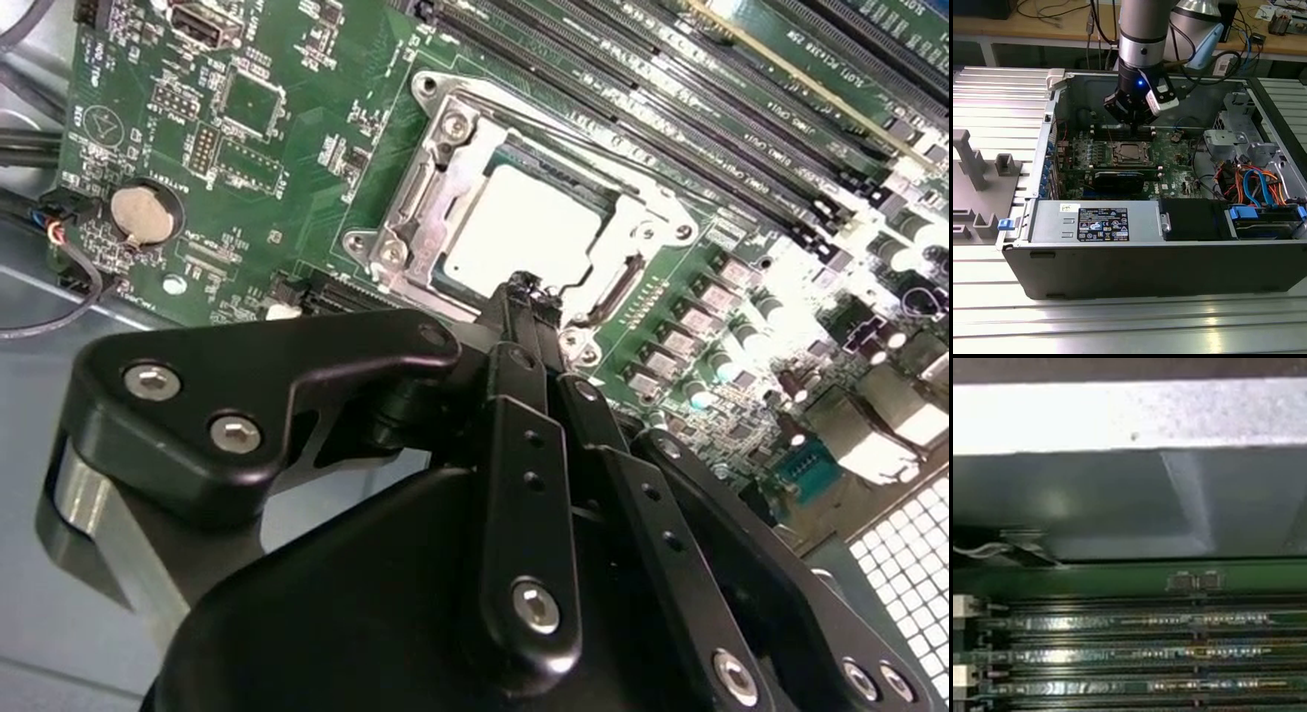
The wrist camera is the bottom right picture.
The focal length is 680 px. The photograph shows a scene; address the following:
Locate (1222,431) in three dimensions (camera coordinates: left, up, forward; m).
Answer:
(-0.009, 0.010, 0.066)

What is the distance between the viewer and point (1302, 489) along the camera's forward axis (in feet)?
0.418

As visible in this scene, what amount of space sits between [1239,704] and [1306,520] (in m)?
0.071

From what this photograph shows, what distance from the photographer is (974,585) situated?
0.731 ft

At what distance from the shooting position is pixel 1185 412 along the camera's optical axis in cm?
6.6

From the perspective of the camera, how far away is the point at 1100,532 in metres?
0.190

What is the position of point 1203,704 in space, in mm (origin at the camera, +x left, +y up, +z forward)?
(-22, -52, 204)

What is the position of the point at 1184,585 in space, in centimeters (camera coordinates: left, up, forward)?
(-1.7, -1.6, 21.2)

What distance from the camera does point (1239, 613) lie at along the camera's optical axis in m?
0.207

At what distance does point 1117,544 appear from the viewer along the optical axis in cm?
20.3

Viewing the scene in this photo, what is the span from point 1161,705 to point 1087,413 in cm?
15.3

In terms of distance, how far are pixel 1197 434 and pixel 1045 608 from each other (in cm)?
15.8

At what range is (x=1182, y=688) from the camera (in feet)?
0.676

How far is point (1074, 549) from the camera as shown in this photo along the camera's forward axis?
211 mm

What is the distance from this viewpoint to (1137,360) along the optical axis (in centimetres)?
6.7
